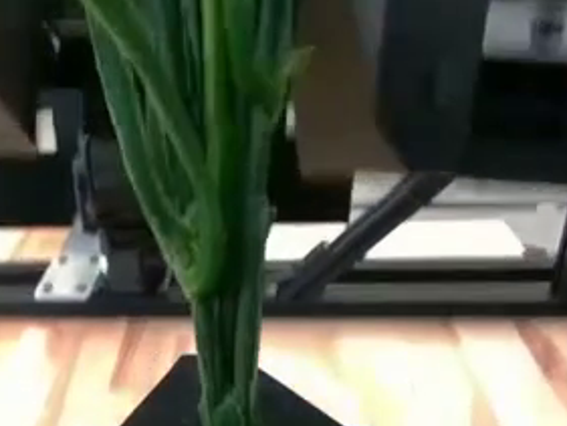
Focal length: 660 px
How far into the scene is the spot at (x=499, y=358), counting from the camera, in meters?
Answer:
0.513 m.
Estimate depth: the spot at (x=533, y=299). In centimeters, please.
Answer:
56.6 cm.
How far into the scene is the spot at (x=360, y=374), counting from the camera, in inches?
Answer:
19.2 in.
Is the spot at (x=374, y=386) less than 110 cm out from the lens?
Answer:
Yep.
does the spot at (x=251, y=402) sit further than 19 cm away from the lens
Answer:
Nope.
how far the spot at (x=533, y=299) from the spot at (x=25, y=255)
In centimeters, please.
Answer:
46.2 cm.
